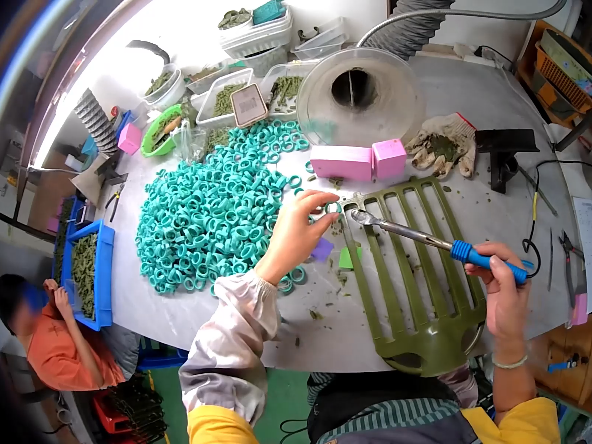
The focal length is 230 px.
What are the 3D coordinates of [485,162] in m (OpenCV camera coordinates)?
(0.406, -0.140, 0.357)

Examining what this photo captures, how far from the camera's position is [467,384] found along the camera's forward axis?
0.968 ft

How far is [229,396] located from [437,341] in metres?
0.310

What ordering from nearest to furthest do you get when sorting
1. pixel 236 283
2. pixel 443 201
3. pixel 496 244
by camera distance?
1. pixel 496 244
2. pixel 236 283
3. pixel 443 201

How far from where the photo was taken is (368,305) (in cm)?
32.9

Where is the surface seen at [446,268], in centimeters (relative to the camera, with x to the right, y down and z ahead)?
(24.2, 7.3, 30.4)

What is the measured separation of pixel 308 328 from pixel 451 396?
0.364 m

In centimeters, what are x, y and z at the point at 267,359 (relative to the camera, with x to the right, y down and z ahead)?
(-6.1, 26.0, 37.7)

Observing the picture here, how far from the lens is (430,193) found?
0.376 metres

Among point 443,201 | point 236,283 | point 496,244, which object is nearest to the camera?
point 496,244

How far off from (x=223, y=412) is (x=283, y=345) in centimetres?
18.8

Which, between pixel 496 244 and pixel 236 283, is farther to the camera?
pixel 236 283

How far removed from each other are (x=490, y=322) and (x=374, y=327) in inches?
6.99

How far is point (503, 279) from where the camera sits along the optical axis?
6.53 inches

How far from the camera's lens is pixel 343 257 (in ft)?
1.263

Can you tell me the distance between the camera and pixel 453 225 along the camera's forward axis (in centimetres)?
32.9

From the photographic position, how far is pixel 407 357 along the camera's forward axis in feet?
0.905

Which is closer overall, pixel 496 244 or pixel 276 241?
pixel 496 244

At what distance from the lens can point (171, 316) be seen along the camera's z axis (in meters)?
0.472

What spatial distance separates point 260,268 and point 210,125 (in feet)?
1.588

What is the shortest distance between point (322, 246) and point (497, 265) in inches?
11.44

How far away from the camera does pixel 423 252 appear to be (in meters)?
0.331
